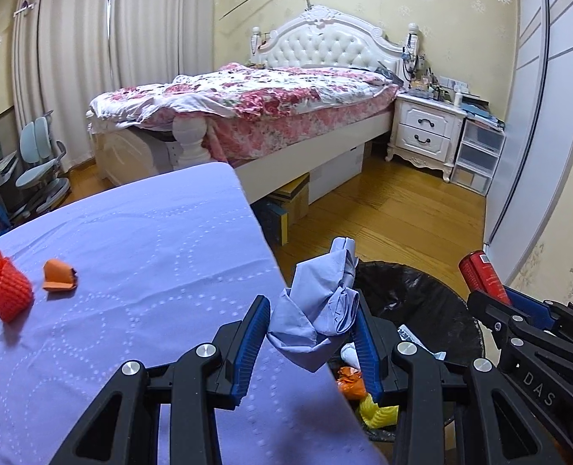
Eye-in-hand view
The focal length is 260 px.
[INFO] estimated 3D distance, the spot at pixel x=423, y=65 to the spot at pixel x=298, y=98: 1.578m.
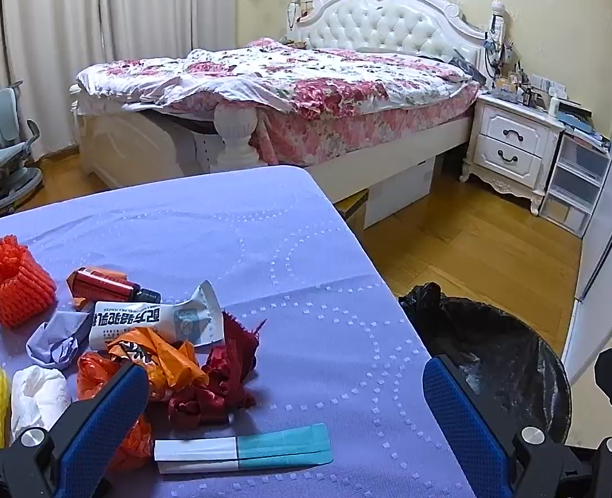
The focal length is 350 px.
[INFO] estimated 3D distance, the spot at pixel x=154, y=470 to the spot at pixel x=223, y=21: 3.567m.
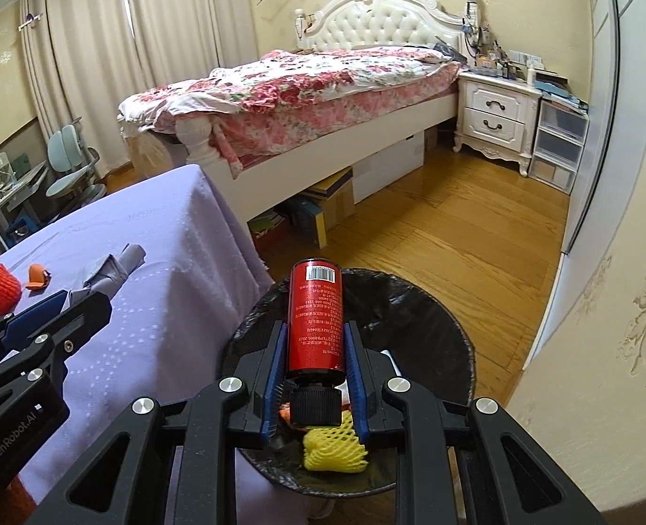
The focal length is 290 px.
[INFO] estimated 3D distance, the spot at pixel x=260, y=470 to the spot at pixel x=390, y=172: 1.384m.
